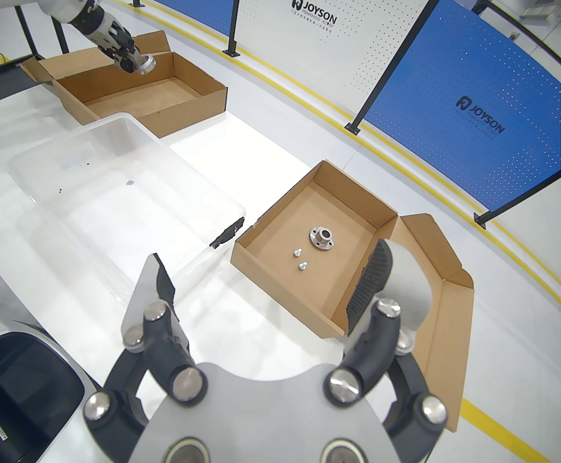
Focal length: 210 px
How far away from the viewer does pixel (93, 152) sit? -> 365 mm.
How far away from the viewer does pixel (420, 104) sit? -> 1492 mm.
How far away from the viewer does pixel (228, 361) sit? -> 304 mm.
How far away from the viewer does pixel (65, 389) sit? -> 239 mm.
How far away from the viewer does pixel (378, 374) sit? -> 63 mm.
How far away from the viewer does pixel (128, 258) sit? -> 334 mm.
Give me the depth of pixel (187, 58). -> 1686 mm.
